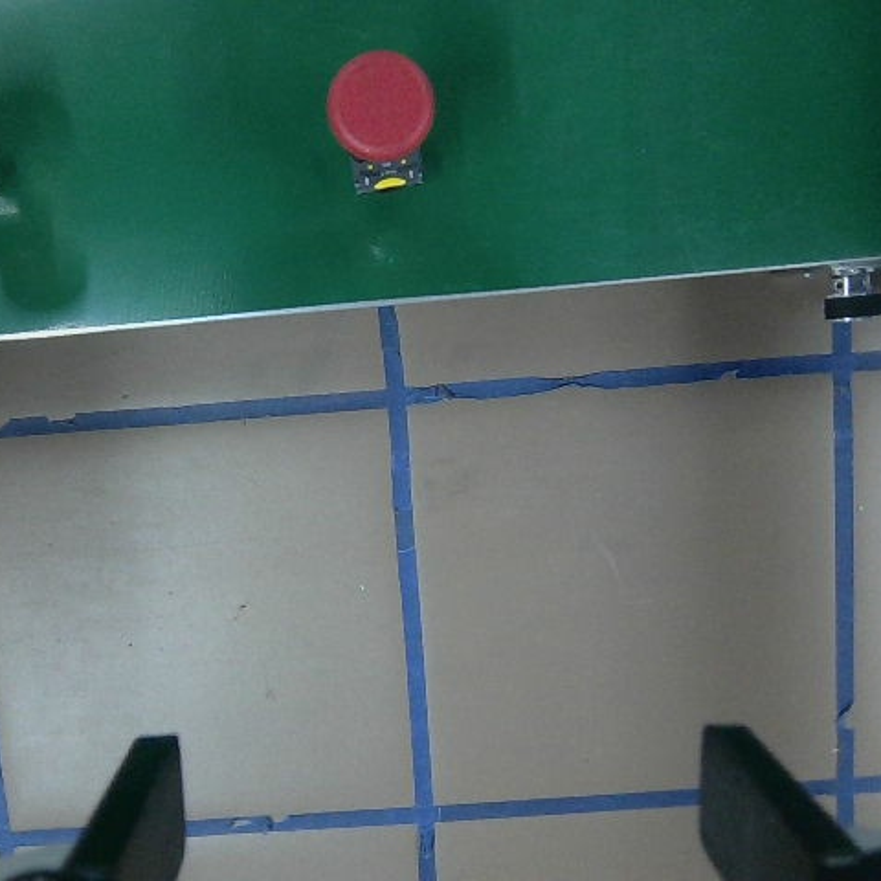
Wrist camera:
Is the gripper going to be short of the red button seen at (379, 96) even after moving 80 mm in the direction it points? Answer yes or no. Yes.
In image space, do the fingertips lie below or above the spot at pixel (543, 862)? Above.
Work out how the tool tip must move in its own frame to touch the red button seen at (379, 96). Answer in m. Left 0.010 m, up 0.168 m, forward 0.179 m.
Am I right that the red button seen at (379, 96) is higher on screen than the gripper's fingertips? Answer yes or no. Yes.
